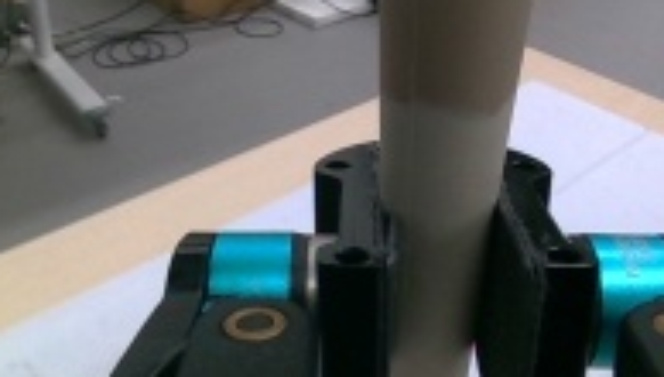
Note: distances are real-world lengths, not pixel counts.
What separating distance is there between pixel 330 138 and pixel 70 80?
4.891 feet

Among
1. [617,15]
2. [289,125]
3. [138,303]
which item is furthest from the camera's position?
[617,15]

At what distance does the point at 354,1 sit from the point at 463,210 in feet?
8.54

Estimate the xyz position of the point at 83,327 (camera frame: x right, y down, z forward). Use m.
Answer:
(-0.148, 0.082, 0.449)

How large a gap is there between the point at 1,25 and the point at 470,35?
96.45 inches

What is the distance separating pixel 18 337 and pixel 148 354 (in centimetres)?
40.8

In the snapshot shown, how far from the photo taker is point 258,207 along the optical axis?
0.56 m

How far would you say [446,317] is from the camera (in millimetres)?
95

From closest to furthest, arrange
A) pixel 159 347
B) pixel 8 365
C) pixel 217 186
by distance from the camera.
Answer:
pixel 159 347, pixel 8 365, pixel 217 186

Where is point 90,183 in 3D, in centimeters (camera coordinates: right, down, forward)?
(-54.9, -1.3, 171.0)

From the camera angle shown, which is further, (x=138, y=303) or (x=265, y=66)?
(x=265, y=66)

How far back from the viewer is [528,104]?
706mm

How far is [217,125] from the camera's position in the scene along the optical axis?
1.94 meters

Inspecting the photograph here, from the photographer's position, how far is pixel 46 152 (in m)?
1.80

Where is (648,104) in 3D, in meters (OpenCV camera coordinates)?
(0.328, -0.087, 0.758)

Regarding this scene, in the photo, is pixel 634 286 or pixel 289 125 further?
pixel 289 125

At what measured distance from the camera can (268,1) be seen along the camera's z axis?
2.59 metres

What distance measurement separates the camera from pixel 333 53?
7.650 feet

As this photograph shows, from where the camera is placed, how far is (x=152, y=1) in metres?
2.60

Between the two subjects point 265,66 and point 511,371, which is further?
point 265,66

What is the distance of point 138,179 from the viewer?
1.73 metres

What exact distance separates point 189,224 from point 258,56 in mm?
1811

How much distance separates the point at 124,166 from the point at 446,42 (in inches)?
69.85
